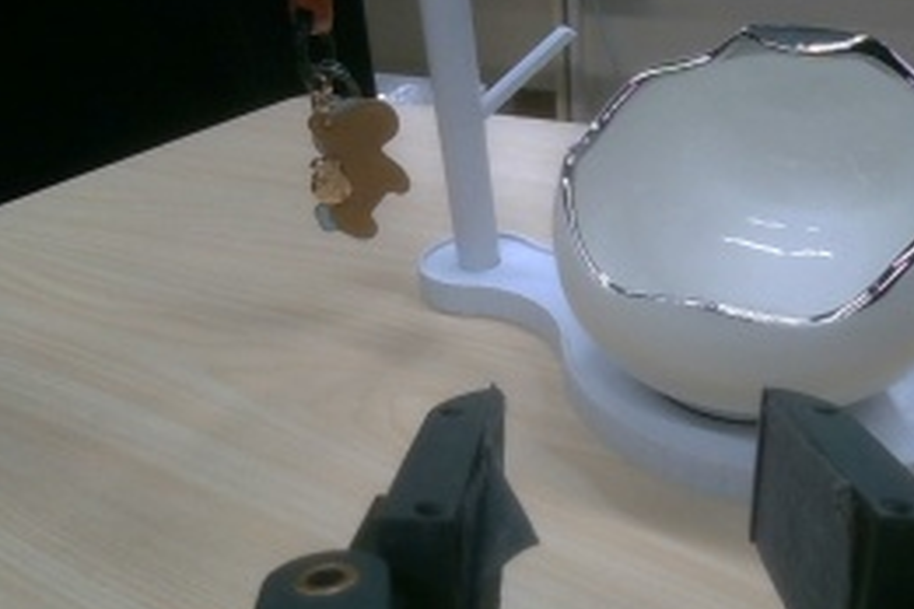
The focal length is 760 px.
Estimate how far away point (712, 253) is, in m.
0.28
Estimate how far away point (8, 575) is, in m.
0.23
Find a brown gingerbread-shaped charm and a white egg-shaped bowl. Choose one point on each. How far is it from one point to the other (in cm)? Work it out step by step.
Brown gingerbread-shaped charm: pixel (355, 124), depth: about 27.9 cm
White egg-shaped bowl: pixel (779, 208), depth: about 28.1 cm
Gap across the image: about 15.9 cm
Depth gap = 28.1 - 27.9 = 0.2 cm
Straight-line distance = sqrt(gap across the image^2 + depth gap^2) = sqrt(15.9^2 + 0.2^2) = 15.9 cm
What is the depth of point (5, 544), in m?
0.24
